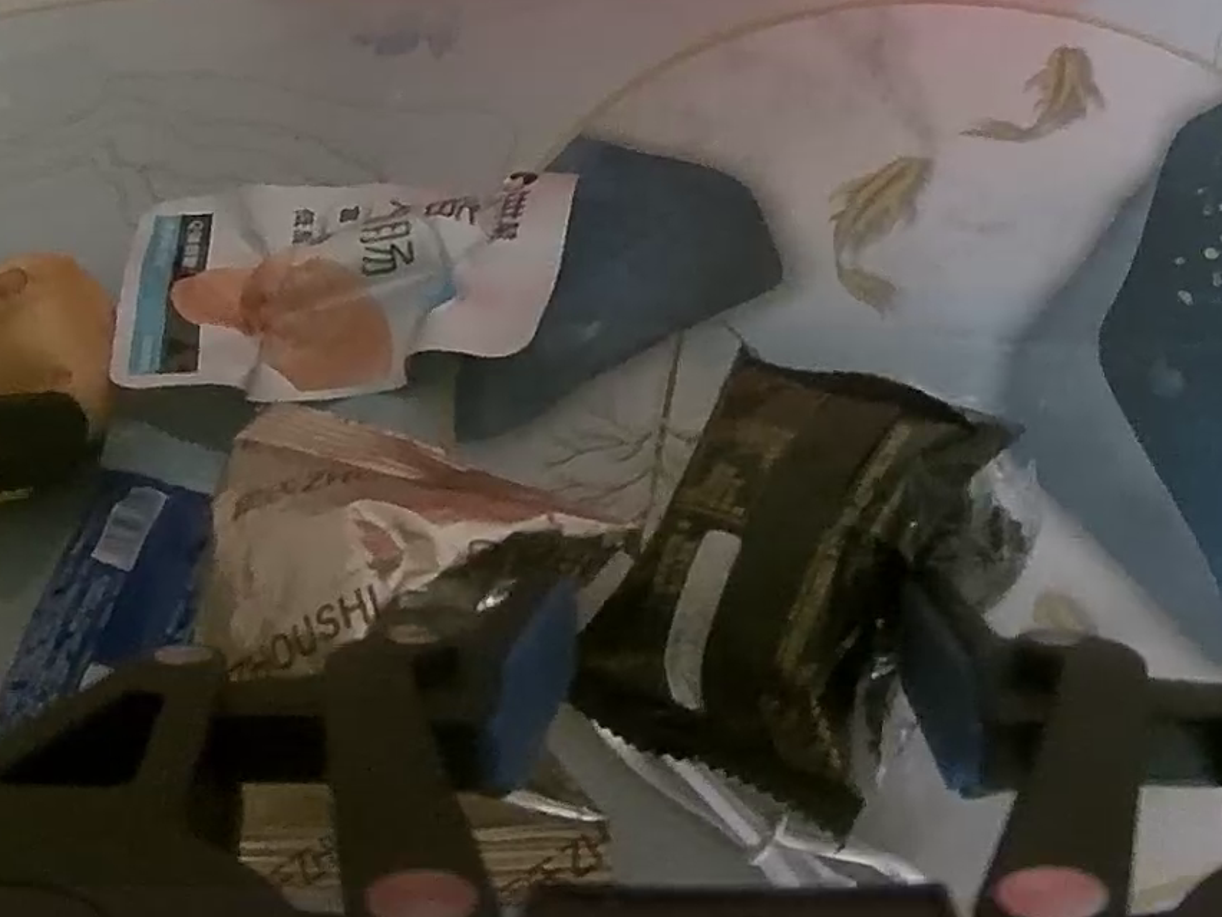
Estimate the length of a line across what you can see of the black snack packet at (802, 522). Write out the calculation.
Actual size ≈ 6.0 cm
Endpoints: (704, 763), (863, 375)
Apparent size = √((863 − 704)² + (763 − 375)²) = 419 px
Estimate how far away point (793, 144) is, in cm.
27.1
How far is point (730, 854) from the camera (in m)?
0.17
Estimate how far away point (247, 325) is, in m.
0.23
